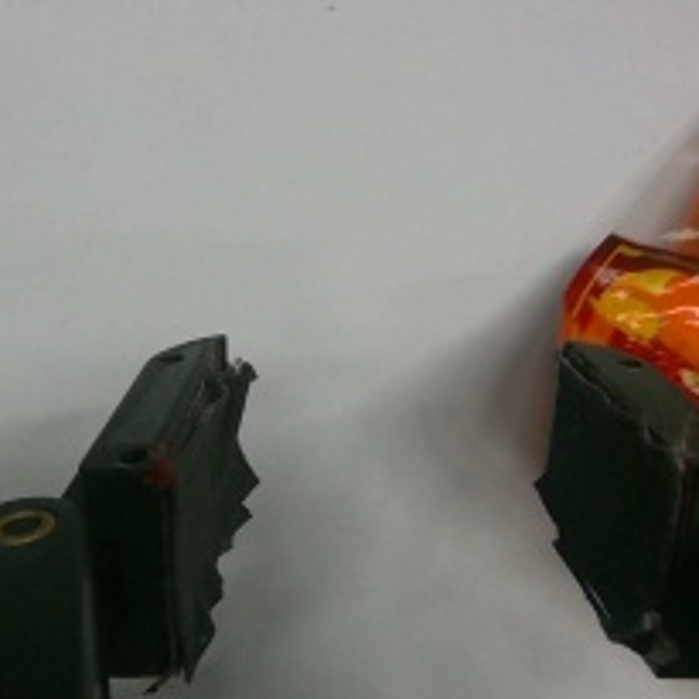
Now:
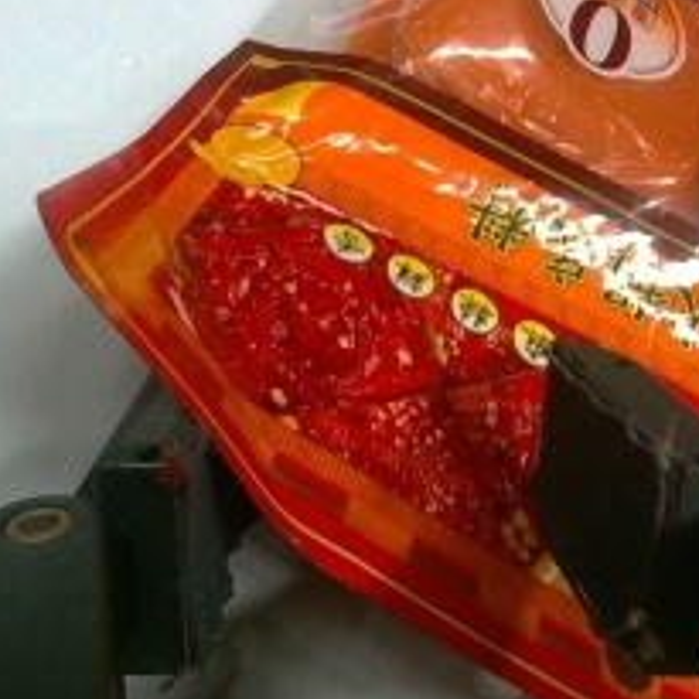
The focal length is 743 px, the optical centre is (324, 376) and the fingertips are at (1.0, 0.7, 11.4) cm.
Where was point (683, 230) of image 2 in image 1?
out of view
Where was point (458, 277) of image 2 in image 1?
out of view
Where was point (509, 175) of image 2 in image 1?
out of view
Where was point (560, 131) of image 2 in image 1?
out of view
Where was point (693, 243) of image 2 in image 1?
out of view
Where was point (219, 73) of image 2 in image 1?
[601, 253]
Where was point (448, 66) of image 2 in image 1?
out of view
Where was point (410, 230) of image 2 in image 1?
out of view
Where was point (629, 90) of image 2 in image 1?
out of view
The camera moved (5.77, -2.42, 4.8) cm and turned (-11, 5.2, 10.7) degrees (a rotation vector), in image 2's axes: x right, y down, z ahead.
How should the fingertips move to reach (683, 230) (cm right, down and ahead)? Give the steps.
Same point in image 1: out of view, so can't triangulate
Depth ≈ 13.6 cm
Right of the camera = (x - centre x) × depth / focal length = (683 - 324) × 13.6 / 743 = 6.6 cm
Down from the camera = (y - centre y) × depth / focal length = (230 - 376) × 13.6 / 743 = -2.7 cm
Offset = (right, down, depth) - fingertips = (6.6, -2.7, 13.6) - (1.0, 0.7, 11.4) = (5.6, -3.4, 2.2) cm
Would closing now pinch that exact spot? no
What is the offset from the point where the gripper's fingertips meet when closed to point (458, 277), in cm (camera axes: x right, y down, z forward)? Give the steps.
Same point in image 1: out of view, so can't triangulate
Depth ≈ 12.1 cm
Right of the camera = (x - centre x) × depth / focal length = (458 - 324) × 12.1 / 743 = 2.2 cm
Down from the camera = (y - centre y) × depth / focal length = (277 - 376) × 12.1 / 743 = -1.6 cm
Offset = (right, down, depth) - fingertips = (2.2, -1.6, 12.1) - (1.0, 0.7, 11.4) = (1.2, -2.3, 0.7) cm
Would closing now pinch that exact spot? no
